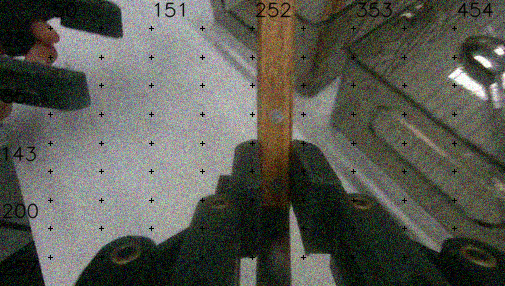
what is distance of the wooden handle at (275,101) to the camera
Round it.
I'd say 0.09 metres.
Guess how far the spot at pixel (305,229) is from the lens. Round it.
About 0.08 metres from the camera.
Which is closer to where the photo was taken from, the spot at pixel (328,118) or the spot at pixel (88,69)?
the spot at pixel (328,118)
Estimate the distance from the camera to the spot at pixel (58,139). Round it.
Looks like 0.23 metres.
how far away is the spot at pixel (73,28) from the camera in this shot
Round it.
Somewhere near 0.19 metres.
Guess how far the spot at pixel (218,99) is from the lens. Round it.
Estimated at 0.24 metres.
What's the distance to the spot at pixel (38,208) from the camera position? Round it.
Around 0.20 metres.
